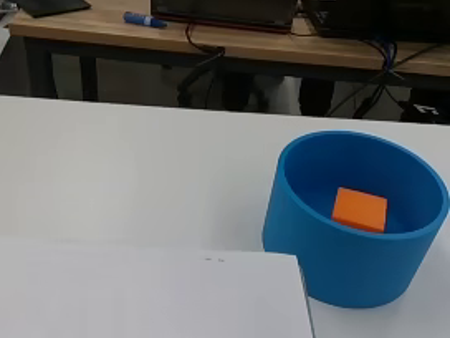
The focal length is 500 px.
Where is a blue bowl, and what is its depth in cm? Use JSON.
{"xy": [335, 260], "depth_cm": 46.5}
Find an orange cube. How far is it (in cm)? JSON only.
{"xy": [359, 209], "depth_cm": 52.2}
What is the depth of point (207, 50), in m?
1.25
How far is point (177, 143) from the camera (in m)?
0.70
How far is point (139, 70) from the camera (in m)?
2.79
